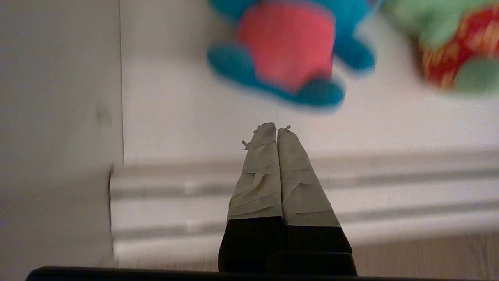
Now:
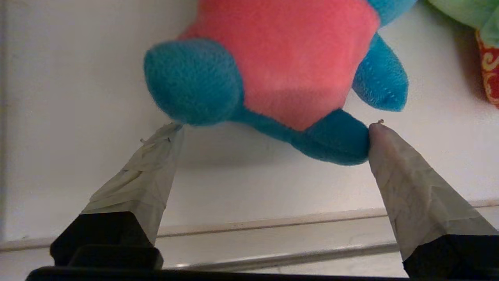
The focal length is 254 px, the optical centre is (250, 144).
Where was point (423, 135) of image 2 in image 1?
[385, 109]
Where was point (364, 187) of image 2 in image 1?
[343, 142]
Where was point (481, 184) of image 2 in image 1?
[423, 142]
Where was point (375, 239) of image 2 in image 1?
[350, 176]
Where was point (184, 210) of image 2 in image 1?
[230, 153]
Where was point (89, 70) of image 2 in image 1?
[172, 66]
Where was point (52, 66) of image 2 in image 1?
[151, 63]
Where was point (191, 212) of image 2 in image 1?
[234, 154]
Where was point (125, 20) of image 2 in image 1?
[193, 34]
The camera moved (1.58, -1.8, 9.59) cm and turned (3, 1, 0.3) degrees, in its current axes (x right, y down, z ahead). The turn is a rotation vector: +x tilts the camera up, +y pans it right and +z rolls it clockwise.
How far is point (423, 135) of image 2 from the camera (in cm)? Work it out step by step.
Match in image 1: (385, 109)
Lens distortion: small
Corrected for the turn = (385, 109) rotated by (-3, -1, -0.3) degrees = (378, 122)
Parallax in x = 378 - 423 = -45 px
Pixels from centre = 378 - 250 = 128 px
Depth = (focal length * move right - pixels from centre * move ahead) / parallax = (254 * 1.58 - 128 * 9.59) / (-45) = (401.32 - 1227.52) / (-45) = -826.2 / (-45) = 18.4 cm
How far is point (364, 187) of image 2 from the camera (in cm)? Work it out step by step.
Match in image 1: (343, 142)
Lens distortion: small
Corrected for the turn = (343, 142) rotated by (-3, -1, -0.3) degrees = (338, 155)
Parallax in y = 155 - 187 = -32 px
Pixels from centre = 155 - 144 = 11 px
Depth = (focal length * move down - pixels from centre * move ahead) / parallax = (254 * (-1.8) - 11 * 9.59) / (-32) = (-457.2 - 105.49) / (-32) = -562.69 / (-32) = 17.6 cm
